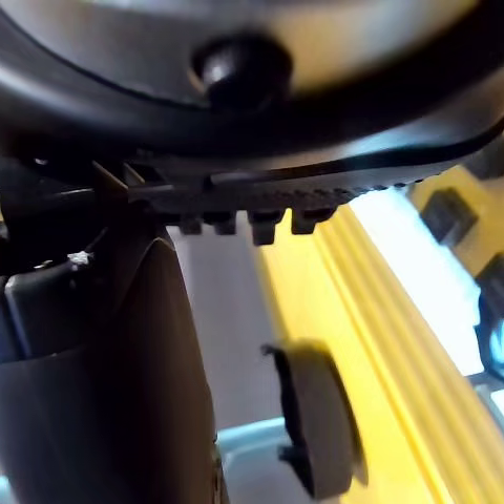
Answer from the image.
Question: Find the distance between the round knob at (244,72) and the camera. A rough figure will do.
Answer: 5cm

